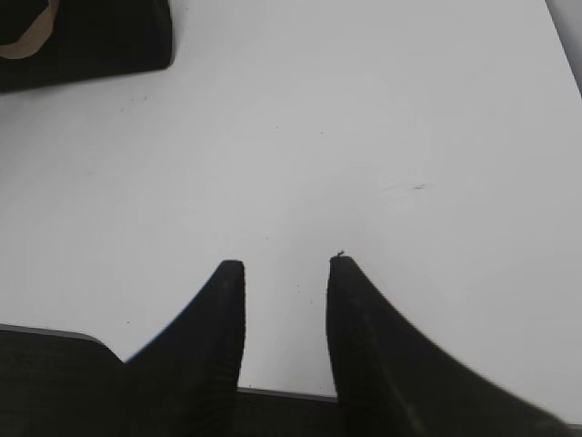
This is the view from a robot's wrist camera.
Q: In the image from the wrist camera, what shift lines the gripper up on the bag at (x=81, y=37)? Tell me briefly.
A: That's 18.9 centimeters to the left and 3.8 centimeters up.
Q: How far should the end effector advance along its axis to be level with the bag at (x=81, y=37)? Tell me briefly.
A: Estimated 35.7 centimeters.
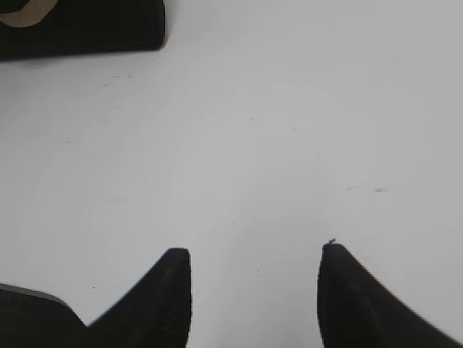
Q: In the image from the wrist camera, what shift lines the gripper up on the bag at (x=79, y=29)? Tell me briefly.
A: That's 17.3 centimeters to the left and 4.3 centimeters up.
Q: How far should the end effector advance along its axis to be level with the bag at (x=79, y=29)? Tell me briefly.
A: Estimated 36.6 centimeters.
